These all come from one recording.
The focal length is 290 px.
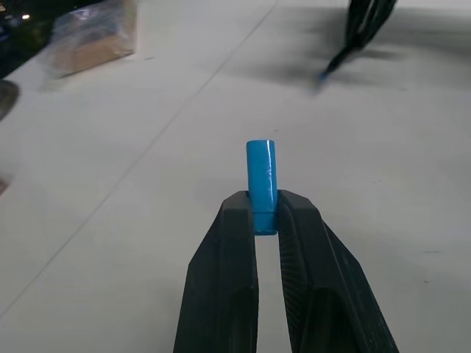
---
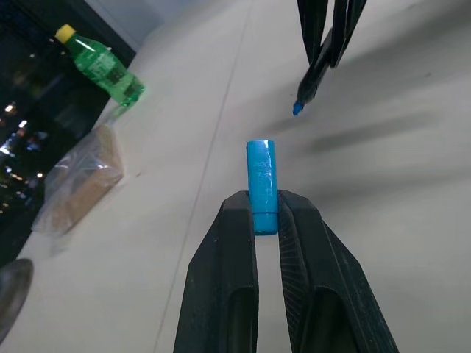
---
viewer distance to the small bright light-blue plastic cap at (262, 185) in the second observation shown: 9.8cm
